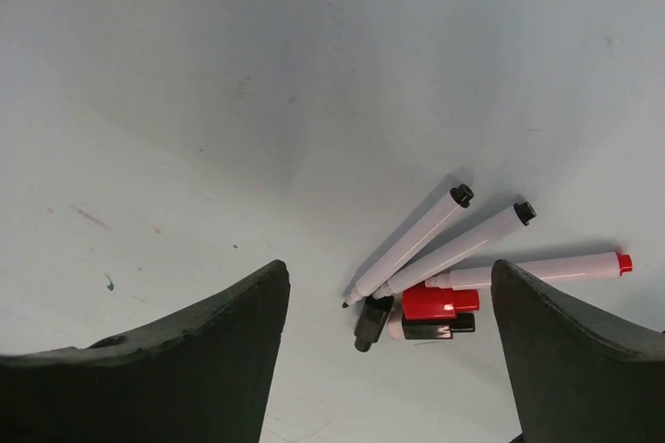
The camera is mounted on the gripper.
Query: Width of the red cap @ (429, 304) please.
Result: About 0.014 metres, judging by the image.
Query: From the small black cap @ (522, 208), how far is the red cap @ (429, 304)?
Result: Estimated: 0.059 metres.
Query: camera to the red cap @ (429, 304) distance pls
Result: Roughly 0.179 metres from the viewpoint.
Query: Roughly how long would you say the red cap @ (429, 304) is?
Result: Approximately 0.034 metres.
